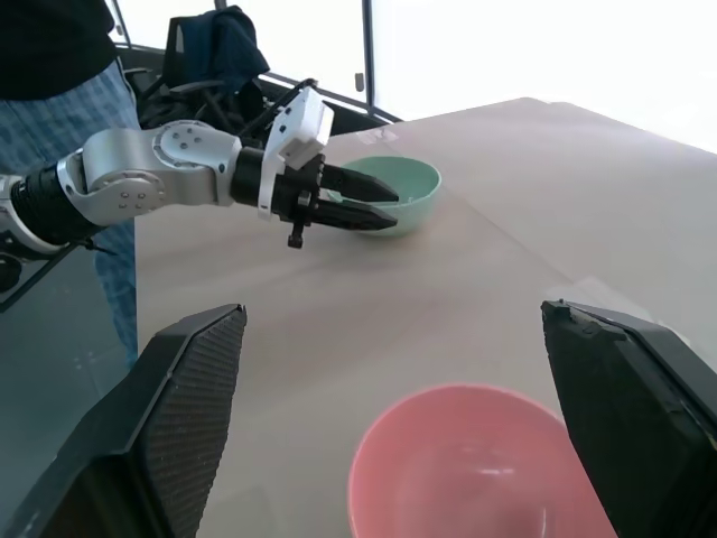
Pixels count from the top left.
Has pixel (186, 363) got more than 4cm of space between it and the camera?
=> yes
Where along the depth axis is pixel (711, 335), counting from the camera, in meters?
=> The camera is 0.361m from pixel (711, 335).
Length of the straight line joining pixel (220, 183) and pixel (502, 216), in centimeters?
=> My estimate is 33.1cm.
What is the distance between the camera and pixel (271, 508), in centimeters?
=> That's 27.0cm.
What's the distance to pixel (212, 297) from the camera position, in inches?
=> About 16.9in.
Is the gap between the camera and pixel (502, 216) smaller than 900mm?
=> yes
